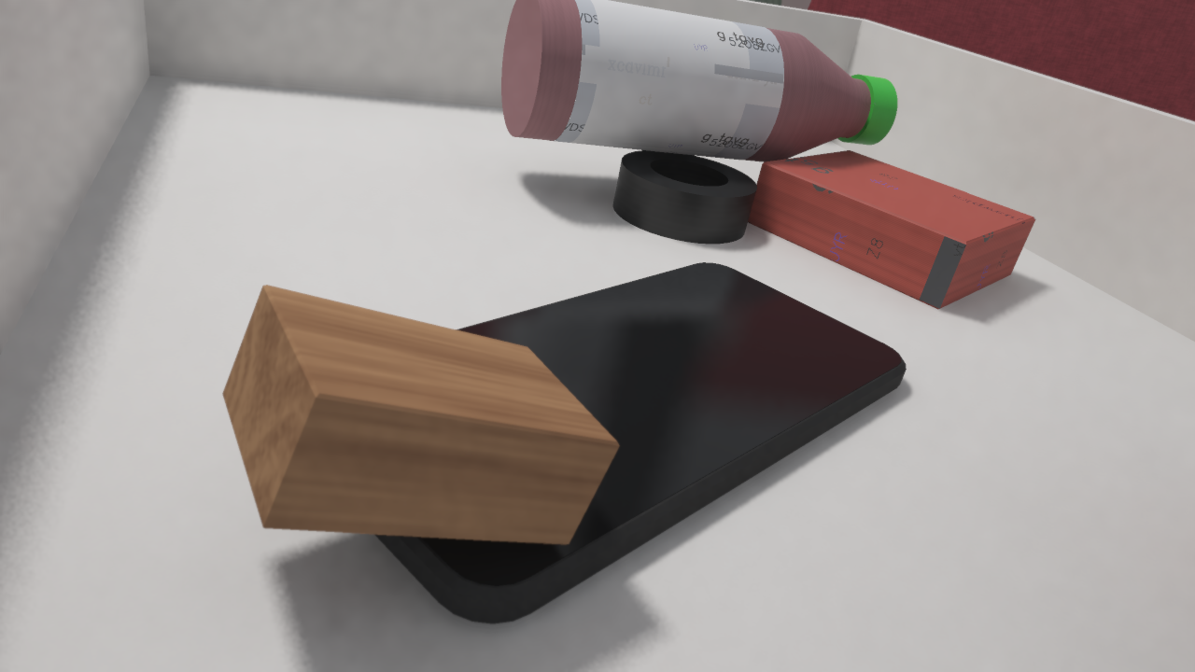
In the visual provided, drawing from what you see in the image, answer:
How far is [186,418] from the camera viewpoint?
168mm

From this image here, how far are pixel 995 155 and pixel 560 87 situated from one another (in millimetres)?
231

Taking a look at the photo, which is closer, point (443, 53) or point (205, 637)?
point (205, 637)

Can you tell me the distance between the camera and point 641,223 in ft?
1.026

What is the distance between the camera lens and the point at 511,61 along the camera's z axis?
0.323 meters

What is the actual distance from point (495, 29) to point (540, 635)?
357 mm

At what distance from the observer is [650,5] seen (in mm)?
440

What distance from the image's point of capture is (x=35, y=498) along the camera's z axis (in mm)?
142

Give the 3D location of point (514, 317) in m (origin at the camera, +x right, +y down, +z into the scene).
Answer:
(-0.022, -0.005, 0.214)

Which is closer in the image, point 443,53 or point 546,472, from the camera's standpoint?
point 546,472

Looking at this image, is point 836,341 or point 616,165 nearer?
point 836,341

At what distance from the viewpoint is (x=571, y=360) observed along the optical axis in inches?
7.86

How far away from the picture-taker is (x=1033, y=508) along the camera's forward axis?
0.193 metres

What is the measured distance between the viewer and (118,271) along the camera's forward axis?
0.709 feet

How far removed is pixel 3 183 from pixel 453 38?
272mm

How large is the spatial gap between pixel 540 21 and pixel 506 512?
211 mm

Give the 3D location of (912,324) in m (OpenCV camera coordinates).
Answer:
(0.108, -0.004, 0.278)
